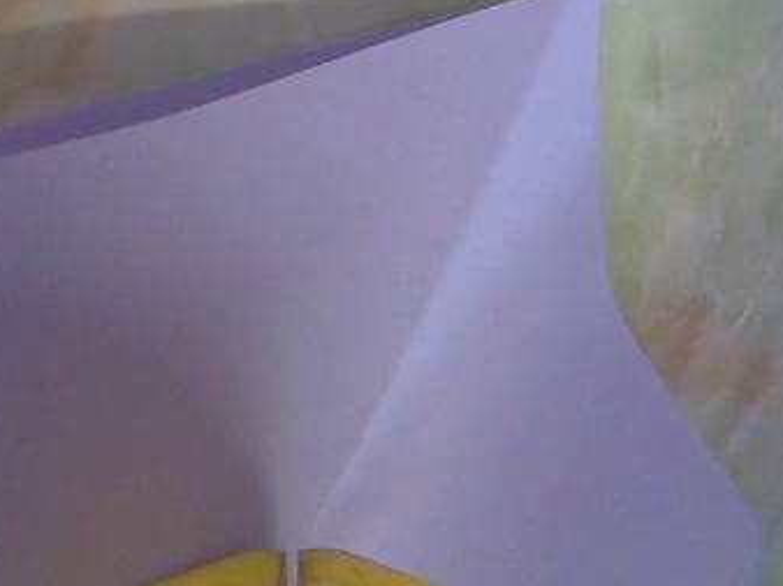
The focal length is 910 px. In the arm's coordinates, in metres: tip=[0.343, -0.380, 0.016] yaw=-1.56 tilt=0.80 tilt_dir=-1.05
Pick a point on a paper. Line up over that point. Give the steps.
Paper: pixel (281, 325)
Where the gripper would land: (290, 536)
Offset right in the picture ≈ -0.002 m
Offset up in the picture ≈ 0.023 m
Picture right, in the arm's axes = (cos(yaw), sin(yaw)) = (cos(-1.56), sin(-1.56)) = (0.011, -1.000)
Picture up, in the arm's axes = (-sin(yaw), cos(yaw)) = (1.000, 0.011)
Move = offset right × picture right + offset up × picture up = -0.002 × (0.011, -1.000) + 0.023 × (1.000, 0.011) = (0.023, 0.002) m
Goal = tip + move = (0.343, -0.380) + (0.023, 0.002) = (0.366, -0.378) m
Distance to move = √(0.023² + 0.002²) = 0.023 m
Already lined up (within 0.02 m)? 0.023 ≥ 0.02, so no
